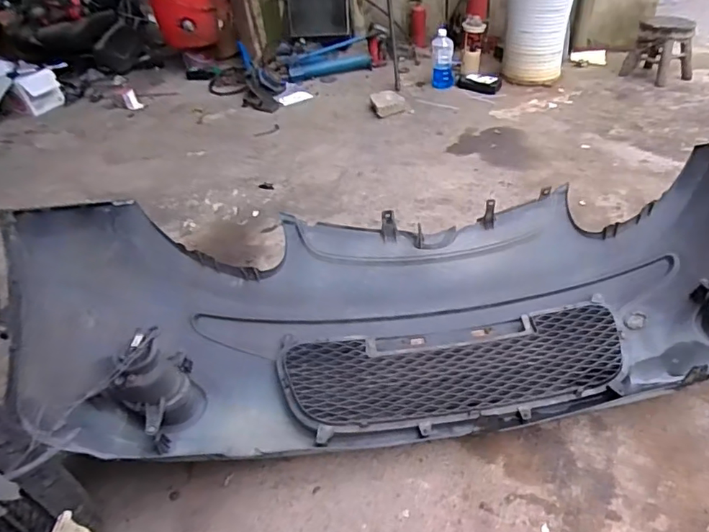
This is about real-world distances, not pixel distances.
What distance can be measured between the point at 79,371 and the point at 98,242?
0.27 metres

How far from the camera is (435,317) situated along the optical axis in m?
1.28

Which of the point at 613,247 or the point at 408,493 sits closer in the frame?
the point at 408,493

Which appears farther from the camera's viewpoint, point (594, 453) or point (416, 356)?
point (416, 356)

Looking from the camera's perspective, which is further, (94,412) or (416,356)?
(416,356)

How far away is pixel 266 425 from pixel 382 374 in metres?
0.27

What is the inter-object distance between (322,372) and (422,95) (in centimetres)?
192.7

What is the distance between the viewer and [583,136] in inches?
83.11

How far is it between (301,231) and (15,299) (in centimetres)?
61.6

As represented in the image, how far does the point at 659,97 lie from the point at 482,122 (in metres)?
0.89

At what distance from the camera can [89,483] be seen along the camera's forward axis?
1101mm

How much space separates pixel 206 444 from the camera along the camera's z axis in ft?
3.34

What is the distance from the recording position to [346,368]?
3.736 ft

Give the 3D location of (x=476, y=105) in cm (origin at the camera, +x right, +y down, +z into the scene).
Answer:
(63.9, -82.1, 258.8)

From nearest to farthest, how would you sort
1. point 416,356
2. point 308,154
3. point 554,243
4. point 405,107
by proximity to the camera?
point 416,356, point 554,243, point 308,154, point 405,107

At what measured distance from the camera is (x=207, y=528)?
0.98m

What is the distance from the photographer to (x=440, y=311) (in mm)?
1282

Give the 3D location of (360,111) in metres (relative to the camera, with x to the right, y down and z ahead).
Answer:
(0.048, -0.763, 2.597)

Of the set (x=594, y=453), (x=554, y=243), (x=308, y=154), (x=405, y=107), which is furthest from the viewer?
(x=405, y=107)

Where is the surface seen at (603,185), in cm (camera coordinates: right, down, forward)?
(92.4, -30.0, 177.8)

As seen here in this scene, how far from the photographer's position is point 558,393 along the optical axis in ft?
3.32

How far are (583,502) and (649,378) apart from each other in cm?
33.0

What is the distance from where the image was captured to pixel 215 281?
1.25 metres
